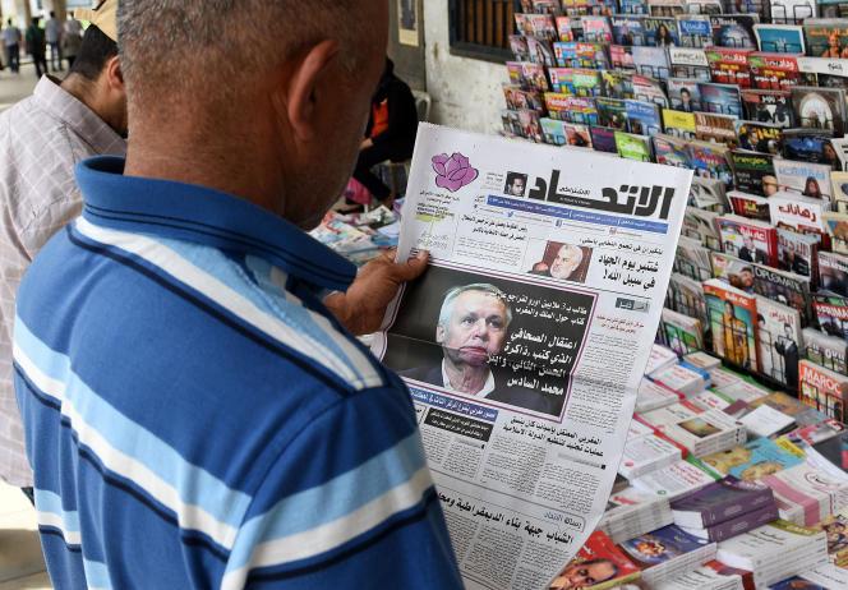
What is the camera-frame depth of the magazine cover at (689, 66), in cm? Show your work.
Edges: (670, 63), (708, 63)
Actual size parallel to the image plane ≈ 11.4 cm
Apparent size = 708 − 670 = 38 px
Focal length ≈ 880 px
Distance from the camera = focal length × actual size / apparent size = 880 × 11.4 / 38 = 264.0 cm
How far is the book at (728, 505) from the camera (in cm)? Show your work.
Edges: (674, 523), (771, 489)
Actual size parallel to the image plane ≈ 21.1 cm
Apparent size = √((771 − 674)² + (523 − 489)²) = 103 px
Distance from the camera = focal length × actual size / apparent size = 880 × 21.1 / 103 = 180.3 cm
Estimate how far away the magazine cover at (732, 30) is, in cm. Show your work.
Edges: (712, 38), (756, 38)
Actual size parallel to the image plane ≈ 12.2 cm
Apparent size = 756 − 712 = 44 px
Distance from the camera = focal length × actual size / apparent size = 880 × 12.2 / 44 = 244.0 cm
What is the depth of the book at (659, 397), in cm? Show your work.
Edges: (636, 398), (679, 398)
Actual size parallel to the image plane ≈ 11.2 cm
Apparent size = 679 − 636 = 43 px
Distance from the camera = focal length × actual size / apparent size = 880 × 11.2 / 43 = 229.2 cm
